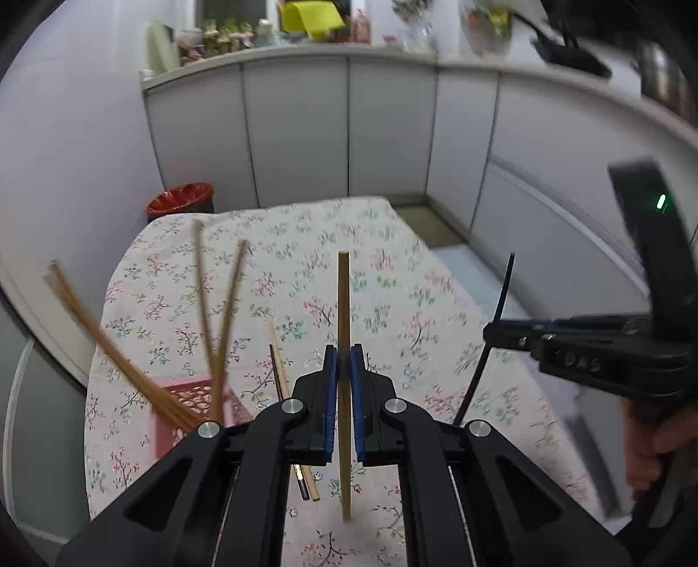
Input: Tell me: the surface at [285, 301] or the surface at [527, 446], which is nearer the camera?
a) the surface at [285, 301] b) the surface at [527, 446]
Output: b
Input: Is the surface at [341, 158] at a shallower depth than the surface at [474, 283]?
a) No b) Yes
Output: a
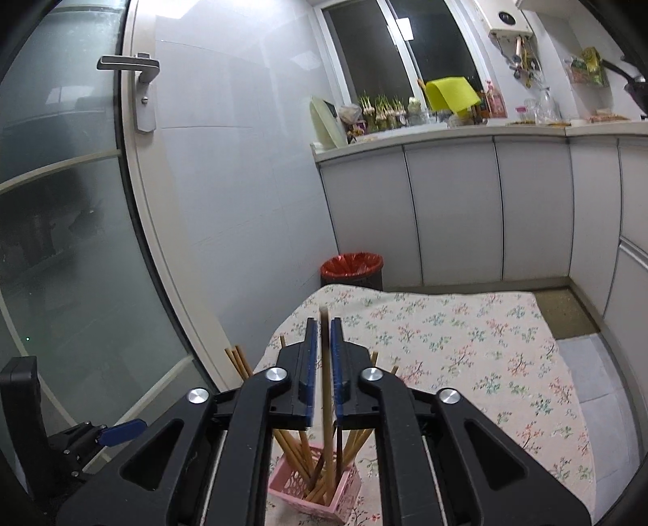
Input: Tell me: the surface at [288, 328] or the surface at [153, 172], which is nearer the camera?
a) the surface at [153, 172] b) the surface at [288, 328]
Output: a
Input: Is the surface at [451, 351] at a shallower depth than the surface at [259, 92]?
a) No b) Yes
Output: b
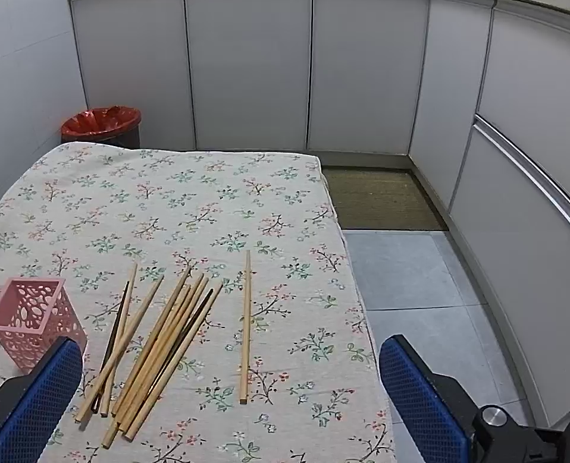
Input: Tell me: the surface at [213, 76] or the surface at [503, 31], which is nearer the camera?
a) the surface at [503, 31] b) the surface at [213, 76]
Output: a
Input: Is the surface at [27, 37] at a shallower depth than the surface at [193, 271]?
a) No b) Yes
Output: a
